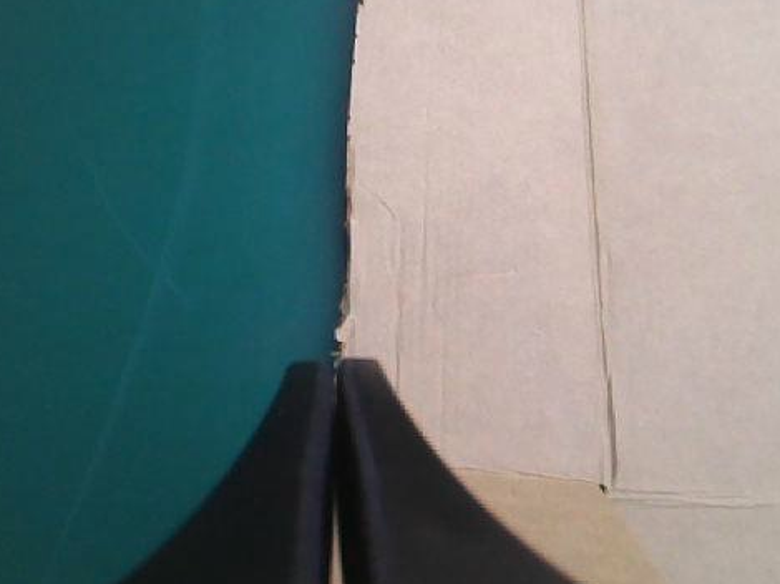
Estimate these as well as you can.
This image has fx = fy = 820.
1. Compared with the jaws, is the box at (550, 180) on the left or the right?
right
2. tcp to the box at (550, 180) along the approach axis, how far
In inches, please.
9
